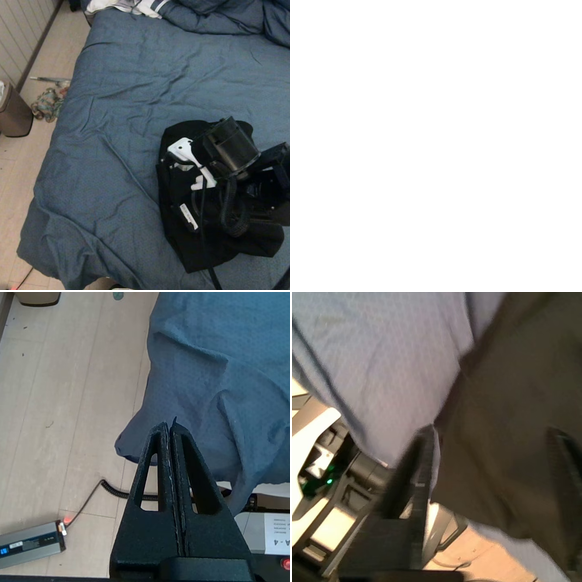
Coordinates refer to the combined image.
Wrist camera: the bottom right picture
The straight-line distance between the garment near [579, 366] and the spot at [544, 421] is 4 cm.
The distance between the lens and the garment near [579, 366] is 17 cm.
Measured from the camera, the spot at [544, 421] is 19 cm away.
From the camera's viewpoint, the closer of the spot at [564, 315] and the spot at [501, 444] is the spot at [564, 315].
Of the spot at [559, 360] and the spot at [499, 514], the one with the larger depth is the spot at [499, 514].
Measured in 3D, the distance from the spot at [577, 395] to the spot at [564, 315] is 5 cm.
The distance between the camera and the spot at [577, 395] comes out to 18 cm.
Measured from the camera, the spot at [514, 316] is 19 cm away.
